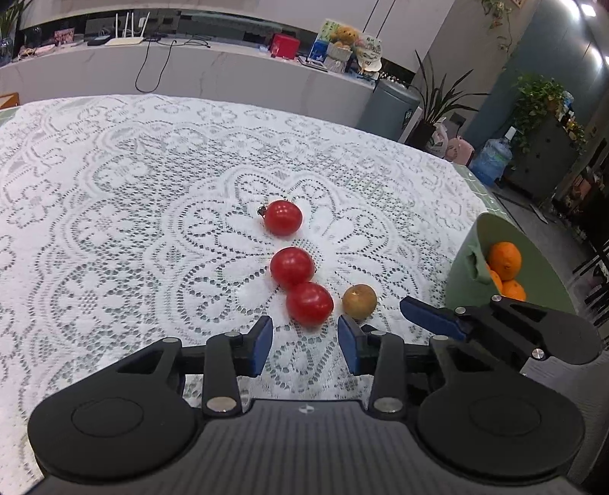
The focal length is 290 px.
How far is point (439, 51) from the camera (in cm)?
142.8
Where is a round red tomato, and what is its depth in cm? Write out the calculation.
Position in the image: (282, 215)
Opposite edges: (265, 226), (299, 209)
Size in pixels = √((299 − 265)² + (226 − 209)²) = 38 px
Physical size ≈ 3.3 cm
Depth = focal length × physical size ÷ size in pixels = 290 × 3.3 ÷ 38 = 25.2 cm
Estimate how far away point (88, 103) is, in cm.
29.8
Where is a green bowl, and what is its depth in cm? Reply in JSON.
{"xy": [470, 286], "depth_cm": 19.9}
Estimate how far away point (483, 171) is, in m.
2.006
